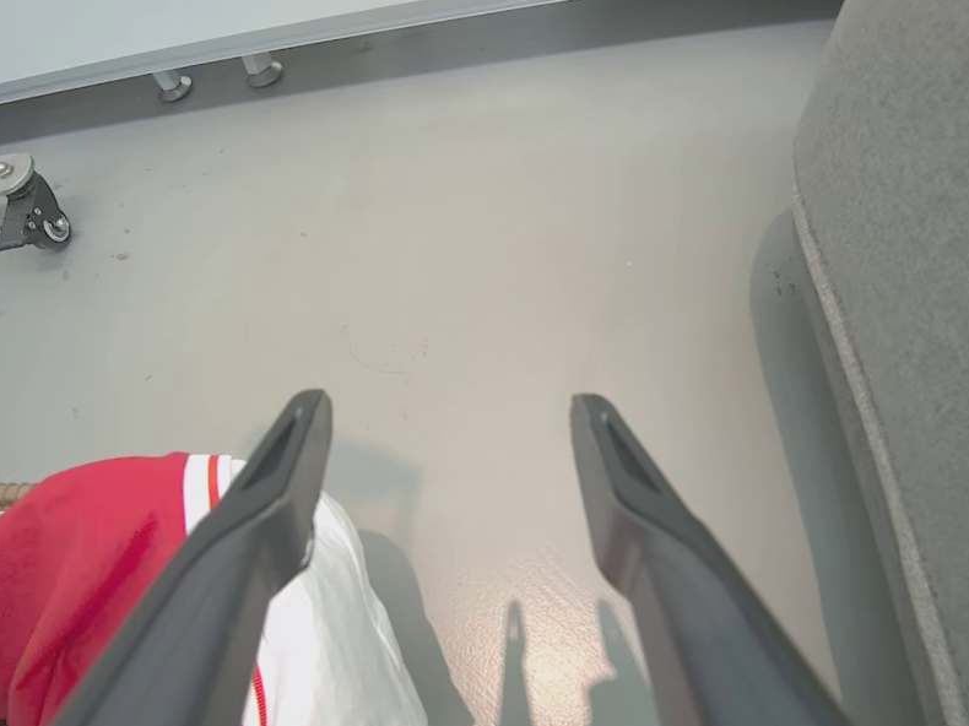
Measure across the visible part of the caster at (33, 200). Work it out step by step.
True span ~ 6.2 cm
Opposite edges: (33, 174), (33, 245)
Span in the image = 245 - 174 = 71 px
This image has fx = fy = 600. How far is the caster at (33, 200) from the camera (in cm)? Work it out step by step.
Depth = focal length * true span / span in the image = 600 * 6.2 / 71 = 52.4 cm
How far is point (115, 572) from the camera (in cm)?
22.0
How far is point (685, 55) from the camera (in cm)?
51.0
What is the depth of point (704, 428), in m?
0.362
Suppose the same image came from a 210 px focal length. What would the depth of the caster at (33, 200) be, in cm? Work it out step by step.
Depth = focal length * true span / span in the image = 210 * 6.2 / 71 = 18.3 cm
